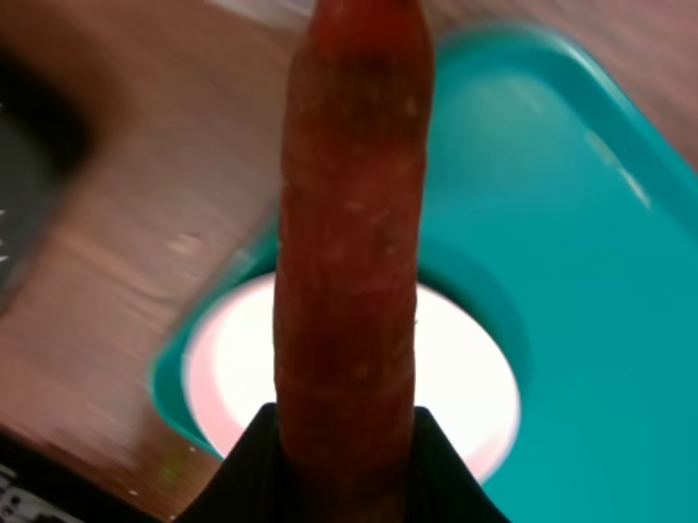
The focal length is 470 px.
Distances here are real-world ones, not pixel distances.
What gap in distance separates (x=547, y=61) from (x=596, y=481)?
0.266 meters

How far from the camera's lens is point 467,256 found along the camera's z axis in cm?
23.8

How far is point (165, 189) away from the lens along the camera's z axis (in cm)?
23.9

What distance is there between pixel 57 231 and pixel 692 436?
388 mm

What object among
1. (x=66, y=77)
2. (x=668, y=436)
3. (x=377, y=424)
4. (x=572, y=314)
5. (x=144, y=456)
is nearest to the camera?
(x=377, y=424)

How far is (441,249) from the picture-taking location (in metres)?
0.238

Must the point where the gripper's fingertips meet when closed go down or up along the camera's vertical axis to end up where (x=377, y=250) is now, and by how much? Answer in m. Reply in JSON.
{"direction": "up", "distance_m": 0.036}

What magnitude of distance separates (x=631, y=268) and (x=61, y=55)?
0.947 ft

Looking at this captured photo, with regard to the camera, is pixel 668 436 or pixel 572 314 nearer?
pixel 572 314

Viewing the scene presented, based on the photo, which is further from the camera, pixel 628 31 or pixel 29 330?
pixel 29 330

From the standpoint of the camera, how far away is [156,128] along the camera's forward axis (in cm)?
22.5

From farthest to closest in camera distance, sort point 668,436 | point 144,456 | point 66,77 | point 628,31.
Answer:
point 144,456, point 668,436, point 66,77, point 628,31

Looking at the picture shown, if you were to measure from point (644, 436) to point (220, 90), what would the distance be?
309mm

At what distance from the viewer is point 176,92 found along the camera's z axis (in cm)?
21.6

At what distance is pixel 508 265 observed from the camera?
0.783ft

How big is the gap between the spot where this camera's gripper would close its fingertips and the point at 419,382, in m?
0.185

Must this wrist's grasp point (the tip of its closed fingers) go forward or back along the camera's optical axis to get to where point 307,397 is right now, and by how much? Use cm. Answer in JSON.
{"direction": "back", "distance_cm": 2.6}

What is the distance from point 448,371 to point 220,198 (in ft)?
0.506

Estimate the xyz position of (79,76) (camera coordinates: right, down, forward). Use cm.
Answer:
(-12.5, -8.6, 21.6)

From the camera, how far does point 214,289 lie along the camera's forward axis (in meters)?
0.265

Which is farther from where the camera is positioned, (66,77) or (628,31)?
(66,77)

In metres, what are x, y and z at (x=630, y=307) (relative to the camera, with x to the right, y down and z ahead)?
(0.145, 0.024, 0.244)

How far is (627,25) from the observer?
18.7 cm

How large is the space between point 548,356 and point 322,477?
0.739ft

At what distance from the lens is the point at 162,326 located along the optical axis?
28.2 cm

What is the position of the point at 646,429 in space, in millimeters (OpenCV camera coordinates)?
(178, 101, 282)

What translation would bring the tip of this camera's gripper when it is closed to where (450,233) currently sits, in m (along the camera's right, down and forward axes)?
(0.052, -0.048, 0.138)
